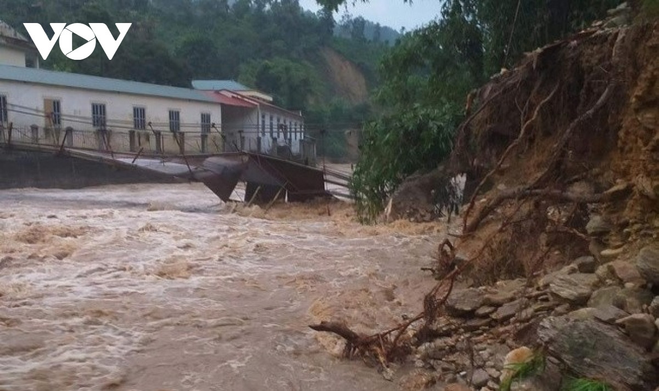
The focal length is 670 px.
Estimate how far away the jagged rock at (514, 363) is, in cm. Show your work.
Edge pixels: (499, 380), (533, 350)
Real span ≈ 29.8 cm
Apparent span = √((533 − 499)² + (380 − 350)²) = 45 px
Depth = focal length × real span / apparent span = 670 × 29.8 / 45 = 443.7 cm
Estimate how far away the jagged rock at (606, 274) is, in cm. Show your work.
Edge pixels: (602, 263), (610, 284)
Real span ≈ 15.7 cm
Apparent span = √((610 − 602)² + (284 − 263)²) = 22 px
Depth = focal length × real span / apparent span = 670 × 15.7 / 22 = 478.1 cm
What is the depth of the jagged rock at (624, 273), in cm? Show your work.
Edge pixels: (607, 263), (646, 281)
Real span ≈ 29.9 cm
Apparent span = √((646 − 607)² + (281 − 263)²) = 43 px
Depth = focal length × real span / apparent span = 670 × 29.9 / 43 = 465.9 cm
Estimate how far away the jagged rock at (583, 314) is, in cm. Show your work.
Edge pixels: (566, 315), (595, 312)
Real span ≈ 18.9 cm
Apparent span = √((595 − 566)² + (315 − 312)²) = 29 px
Depth = focal length × real span / apparent span = 670 × 18.9 / 29 = 436.7 cm
